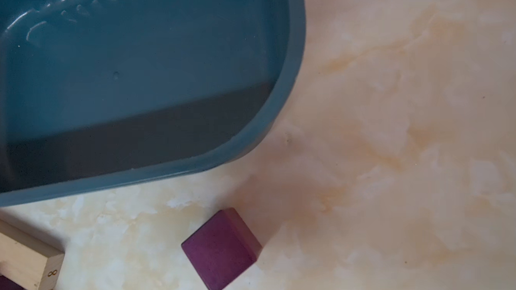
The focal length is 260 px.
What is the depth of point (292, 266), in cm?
14.8
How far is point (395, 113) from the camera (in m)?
0.142
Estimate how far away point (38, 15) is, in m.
0.208
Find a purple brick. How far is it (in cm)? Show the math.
Location: (222, 248)
Opposite edges: (202, 226), (241, 273)
Span in pixels = sqrt((241 - 202)^2 + (273 - 226)^2) = 61 px
Real span ≈ 2.9 cm
Distance = focal length * real span / span in pixels = 260 * 2.9 / 61 = 12.4 cm
